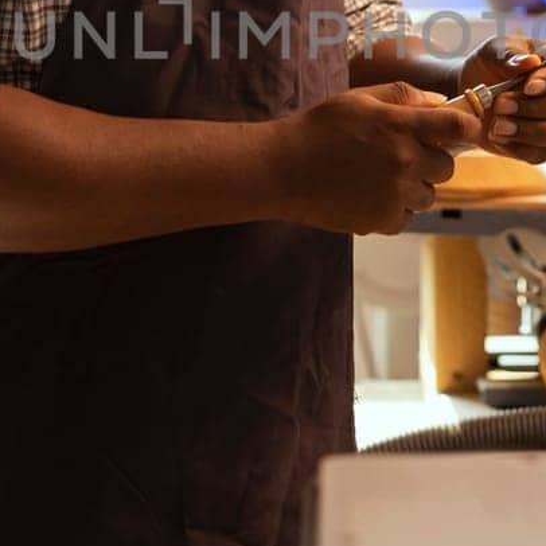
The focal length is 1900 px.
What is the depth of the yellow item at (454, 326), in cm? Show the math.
Endpoints: (454, 236), (454, 397)
True size ≈ 17.2 cm
Apparent size = 397 - 236 = 161 px
Depth = focal length * true size / apparent size = 1900 * 17.2 / 161 = 203.0 cm
